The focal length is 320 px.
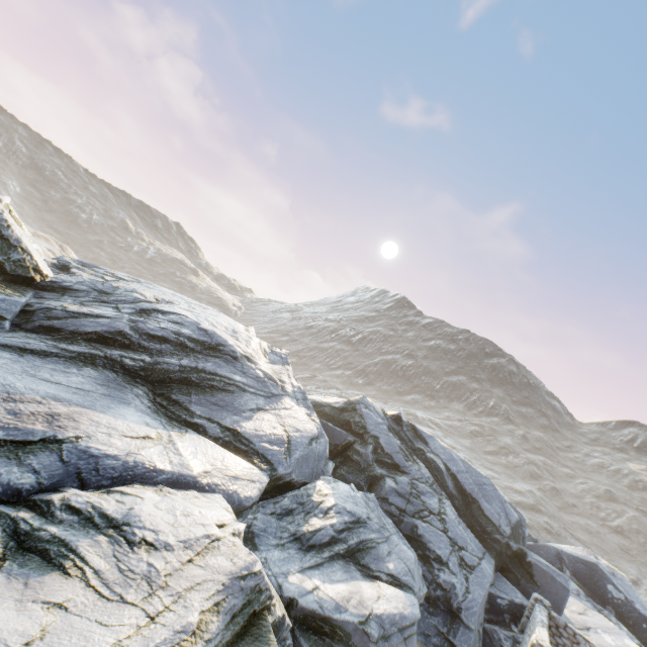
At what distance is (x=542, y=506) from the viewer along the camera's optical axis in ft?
147

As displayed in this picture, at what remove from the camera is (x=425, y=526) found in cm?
1540

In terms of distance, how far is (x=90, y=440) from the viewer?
25.6 ft

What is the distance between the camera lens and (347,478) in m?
18.1

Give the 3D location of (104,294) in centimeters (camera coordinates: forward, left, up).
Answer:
(1485, 1005, 132)

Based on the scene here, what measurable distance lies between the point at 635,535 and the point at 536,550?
42.6 m

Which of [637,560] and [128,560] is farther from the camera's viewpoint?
[637,560]

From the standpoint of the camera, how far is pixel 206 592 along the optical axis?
204 inches

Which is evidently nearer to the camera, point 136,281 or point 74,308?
point 74,308

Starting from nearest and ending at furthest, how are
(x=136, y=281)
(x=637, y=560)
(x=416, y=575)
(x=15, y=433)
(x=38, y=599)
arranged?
(x=38, y=599)
(x=15, y=433)
(x=416, y=575)
(x=136, y=281)
(x=637, y=560)

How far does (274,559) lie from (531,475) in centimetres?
6156

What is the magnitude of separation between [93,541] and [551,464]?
81.1 metres

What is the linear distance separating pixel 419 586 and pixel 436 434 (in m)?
47.2

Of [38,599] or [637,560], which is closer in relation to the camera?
[38,599]

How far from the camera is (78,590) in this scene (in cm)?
469

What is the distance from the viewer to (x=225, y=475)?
944cm

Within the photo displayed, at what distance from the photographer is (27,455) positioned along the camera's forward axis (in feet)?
22.2

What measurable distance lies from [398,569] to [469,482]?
1056cm

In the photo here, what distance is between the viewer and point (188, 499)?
7.54m

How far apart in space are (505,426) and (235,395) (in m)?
80.4

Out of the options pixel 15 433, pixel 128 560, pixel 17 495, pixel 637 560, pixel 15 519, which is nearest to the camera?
pixel 128 560

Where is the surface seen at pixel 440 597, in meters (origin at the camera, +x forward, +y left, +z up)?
(13.44, -4.85, -11.40)

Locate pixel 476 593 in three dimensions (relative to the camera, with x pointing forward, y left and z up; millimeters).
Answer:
(13625, -6451, -11390)
